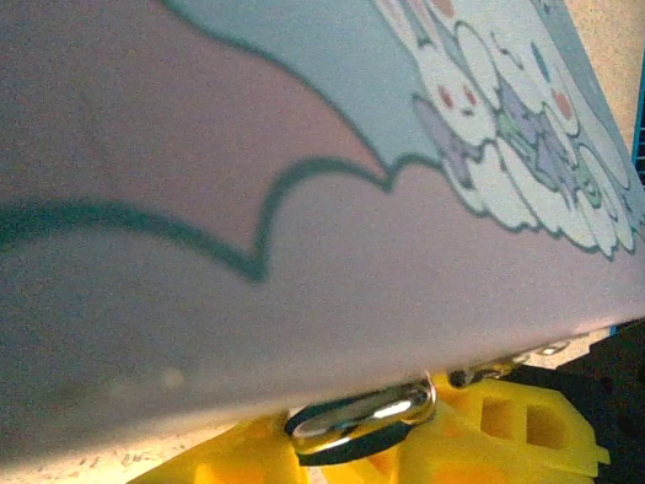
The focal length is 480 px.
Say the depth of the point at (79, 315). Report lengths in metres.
The range from the camera to the point at (79, 315) is 0.038 m.
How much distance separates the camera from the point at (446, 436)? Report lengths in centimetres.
The point at (446, 436) sits 7.6 cm from the camera.
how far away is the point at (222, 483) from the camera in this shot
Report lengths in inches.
The z-distance from the camera to the point at (222, 483) is 2.8 in.
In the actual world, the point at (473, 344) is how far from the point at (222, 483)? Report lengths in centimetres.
The point at (473, 344) and the point at (222, 483) are 4.3 cm apart.
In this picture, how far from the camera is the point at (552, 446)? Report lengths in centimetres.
The camera sees the point at (552, 446) at a depth of 11.0 cm.
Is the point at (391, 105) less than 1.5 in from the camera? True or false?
False
